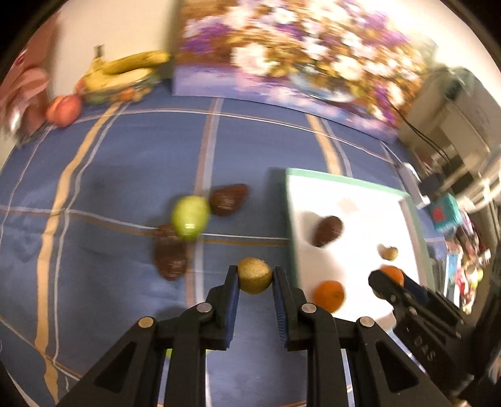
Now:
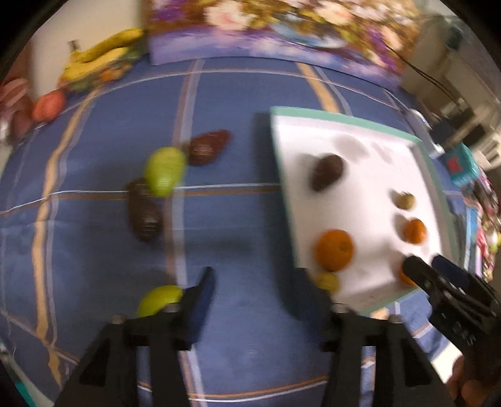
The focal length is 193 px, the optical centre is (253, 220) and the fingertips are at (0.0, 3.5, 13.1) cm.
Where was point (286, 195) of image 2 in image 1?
[293, 249]
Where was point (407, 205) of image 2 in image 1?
[391, 257]
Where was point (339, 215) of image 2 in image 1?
[335, 267]
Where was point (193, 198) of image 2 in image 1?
[213, 246]
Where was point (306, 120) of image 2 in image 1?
[313, 180]
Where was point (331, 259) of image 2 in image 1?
[326, 304]
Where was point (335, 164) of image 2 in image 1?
[335, 225]
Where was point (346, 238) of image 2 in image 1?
[339, 288]
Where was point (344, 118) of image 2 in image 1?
[345, 179]
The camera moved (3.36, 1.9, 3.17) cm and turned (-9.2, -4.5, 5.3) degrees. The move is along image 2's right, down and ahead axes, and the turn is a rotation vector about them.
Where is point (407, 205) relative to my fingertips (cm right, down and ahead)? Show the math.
Match in image 1: (391, 257)
Lens distortion: too large to triangulate
Depth: about 19.4 cm
Right of the camera: about 20.4 cm
Down from the camera: about -1.9 cm
From the fingertips = (right, down, depth) - fingertips = (20.4, -1.9, 19.4) - (0.0, 3.5, 13.1) = (20.4, -5.4, 6.3) cm
Between the fingers? no
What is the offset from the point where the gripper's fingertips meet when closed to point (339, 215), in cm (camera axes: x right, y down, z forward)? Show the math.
Match in image 1: (335, 267)
Lens distortion: too large to triangulate
Depth: about 19.4 cm
Right of the camera: about 9.3 cm
Down from the camera: about -0.5 cm
From the fingertips = (right, down, depth) - fingertips = (9.3, -0.5, 19.4) - (0.0, 3.5, 13.1) = (9.3, -4.0, 6.3) cm
Between the fingers? no
